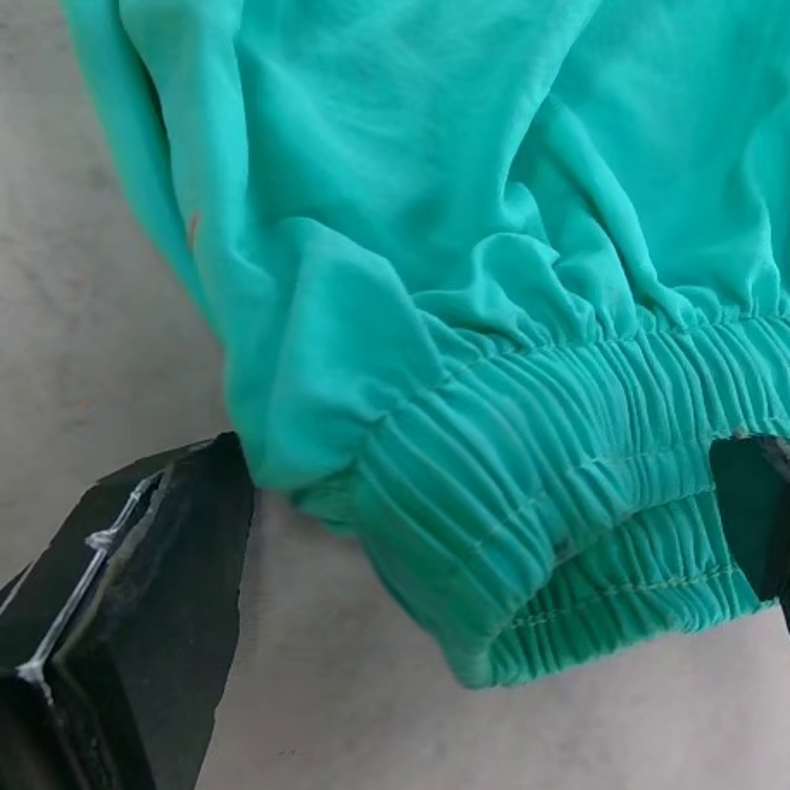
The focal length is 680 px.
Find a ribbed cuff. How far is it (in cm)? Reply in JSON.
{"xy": [533, 499], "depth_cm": 8.7}
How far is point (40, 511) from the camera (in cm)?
8.6
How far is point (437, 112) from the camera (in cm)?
10.5
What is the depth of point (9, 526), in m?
0.084
